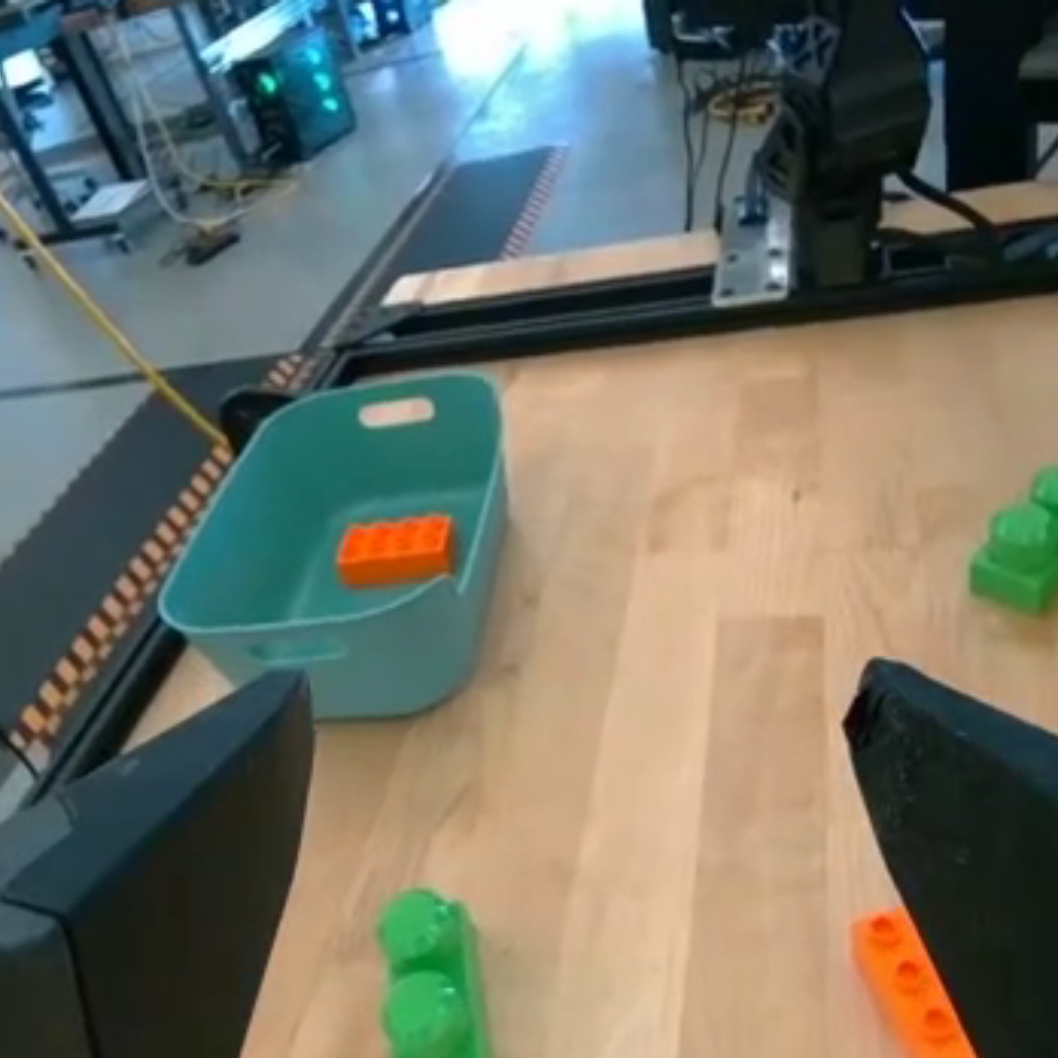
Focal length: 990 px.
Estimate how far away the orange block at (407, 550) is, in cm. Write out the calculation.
Real size ≈ 6.7 cm
Edge pixels: (340, 559), (454, 544)
Apparent size = √((454 − 340)² + (559 − 544)²) = 115 px
Distance = focal length × real size / apparent size = 990 × 6.7 / 115 = 57.7 cm
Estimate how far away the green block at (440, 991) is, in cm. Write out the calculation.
Real size ≈ 3.5 cm
Edge pixels: (383, 1000), (483, 986)
Apparent size = √((483 − 383)² + (1000 − 986)²) = 101 px
Distance = focal length × real size / apparent size = 990 × 3.5 / 101 = 34.3 cm
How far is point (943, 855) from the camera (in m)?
0.09
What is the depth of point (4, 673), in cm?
209.9
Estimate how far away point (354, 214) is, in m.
3.95
